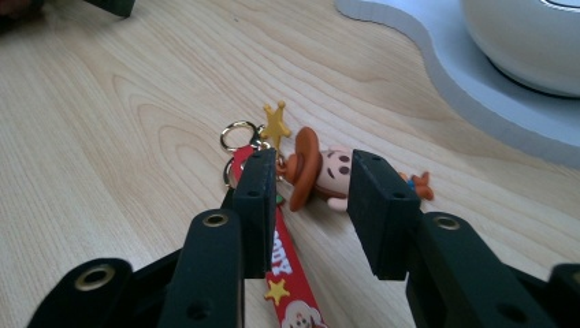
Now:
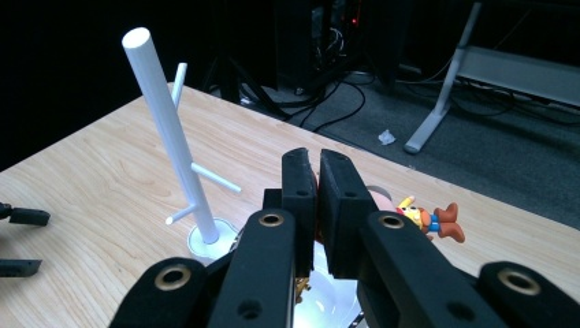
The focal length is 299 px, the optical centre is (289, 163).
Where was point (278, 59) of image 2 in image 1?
out of view
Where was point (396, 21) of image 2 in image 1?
out of view
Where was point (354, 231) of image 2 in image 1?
on the gripper
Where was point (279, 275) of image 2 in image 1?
on the gripper
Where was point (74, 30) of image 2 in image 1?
out of view
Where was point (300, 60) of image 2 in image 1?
out of view
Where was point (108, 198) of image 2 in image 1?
out of view
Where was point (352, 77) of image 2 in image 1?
out of view
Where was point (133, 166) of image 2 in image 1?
out of view
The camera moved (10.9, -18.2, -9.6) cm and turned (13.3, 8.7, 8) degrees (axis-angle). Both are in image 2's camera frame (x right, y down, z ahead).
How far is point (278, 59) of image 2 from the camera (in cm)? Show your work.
Same point in image 1: out of view, so can't triangulate
Estimated depth: about 170.7 cm
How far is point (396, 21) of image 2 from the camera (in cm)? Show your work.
Same point in image 1: out of view, so can't triangulate
Estimated depth: about 144.2 cm
